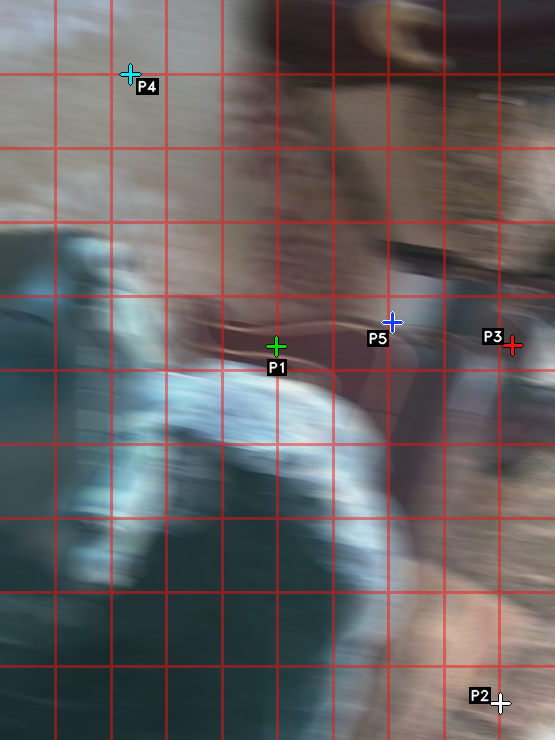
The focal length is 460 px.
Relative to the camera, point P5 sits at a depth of 1.76 m.
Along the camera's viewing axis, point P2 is 1.96 m out.
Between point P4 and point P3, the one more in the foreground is point P4.
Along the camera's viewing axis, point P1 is 0.73 m out.
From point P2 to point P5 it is 1.73 m.
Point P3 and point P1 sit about 1.39 m from each other.
